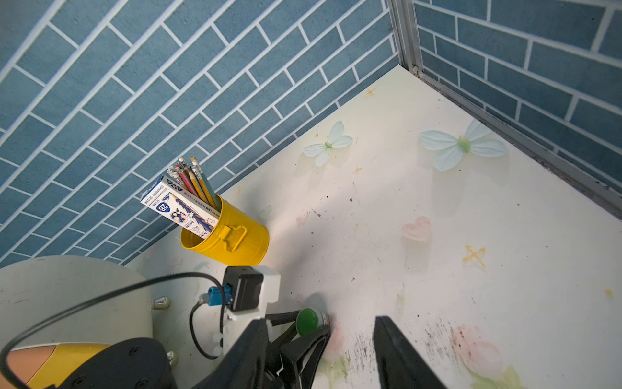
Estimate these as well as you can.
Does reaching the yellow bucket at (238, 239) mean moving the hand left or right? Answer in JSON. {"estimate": "left"}
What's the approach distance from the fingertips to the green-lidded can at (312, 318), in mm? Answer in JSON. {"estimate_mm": 116}
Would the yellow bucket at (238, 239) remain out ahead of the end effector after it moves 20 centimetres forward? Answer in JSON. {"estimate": true}
